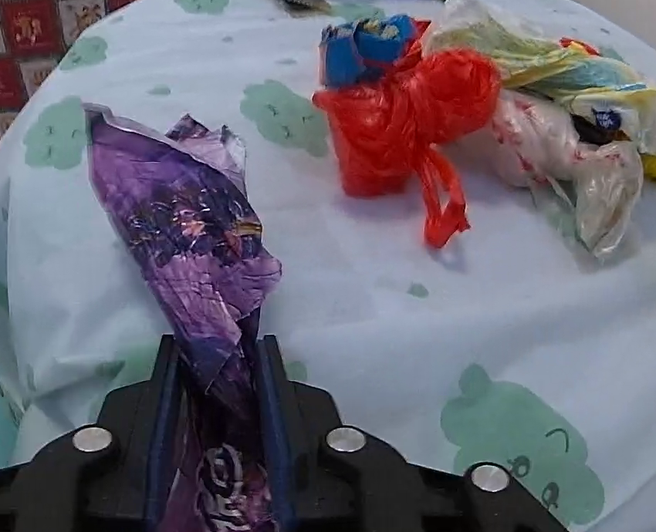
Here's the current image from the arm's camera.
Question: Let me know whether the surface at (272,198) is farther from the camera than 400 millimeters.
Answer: No.

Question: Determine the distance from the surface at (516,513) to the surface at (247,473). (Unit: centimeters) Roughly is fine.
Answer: About 7 centimeters.

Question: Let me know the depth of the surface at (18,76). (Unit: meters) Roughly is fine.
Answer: About 0.63 meters.

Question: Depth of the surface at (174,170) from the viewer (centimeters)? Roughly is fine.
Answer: About 13 centimeters.

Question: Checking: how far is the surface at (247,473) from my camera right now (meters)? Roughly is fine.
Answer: About 0.11 meters.

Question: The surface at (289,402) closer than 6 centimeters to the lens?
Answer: No.

